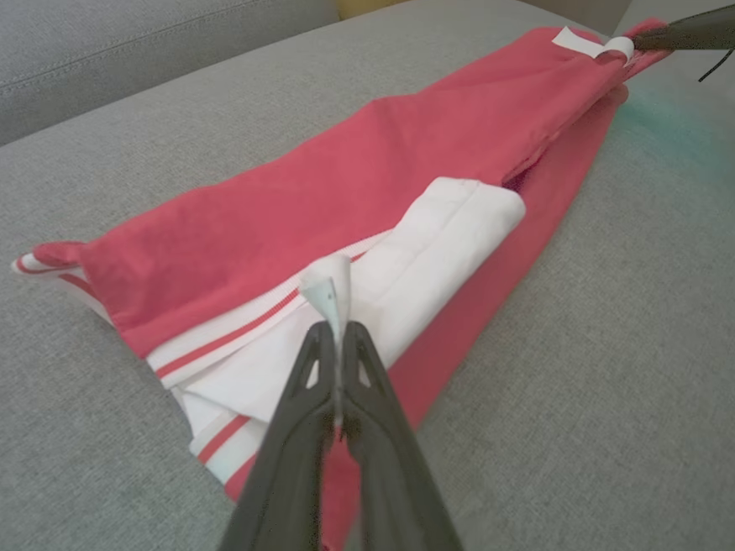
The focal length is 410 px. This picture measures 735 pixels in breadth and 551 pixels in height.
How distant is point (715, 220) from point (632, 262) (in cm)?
10.5

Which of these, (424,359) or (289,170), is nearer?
(424,359)

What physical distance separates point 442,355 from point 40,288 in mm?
181

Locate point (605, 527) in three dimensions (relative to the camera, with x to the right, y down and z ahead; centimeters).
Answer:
(9.3, 9.9, 15.8)

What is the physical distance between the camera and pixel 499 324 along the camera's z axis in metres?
0.198

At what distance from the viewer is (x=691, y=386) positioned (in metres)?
0.208

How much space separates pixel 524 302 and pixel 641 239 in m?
0.107

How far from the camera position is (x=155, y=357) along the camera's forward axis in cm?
14.5

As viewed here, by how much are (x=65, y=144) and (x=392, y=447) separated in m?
0.286

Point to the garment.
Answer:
[328, 286]

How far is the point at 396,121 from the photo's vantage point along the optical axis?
23.4cm

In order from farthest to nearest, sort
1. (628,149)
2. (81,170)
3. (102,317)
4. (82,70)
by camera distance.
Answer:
1. (82,70)
2. (628,149)
3. (81,170)
4. (102,317)

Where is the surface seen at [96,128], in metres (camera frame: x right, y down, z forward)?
(-0.178, -0.098, 0.259)

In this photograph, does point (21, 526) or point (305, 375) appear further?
point (21, 526)

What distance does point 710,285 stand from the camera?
0.254m

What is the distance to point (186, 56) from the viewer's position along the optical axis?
454 mm

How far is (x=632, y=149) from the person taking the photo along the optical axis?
0.318 meters

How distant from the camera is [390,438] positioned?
0.069 m
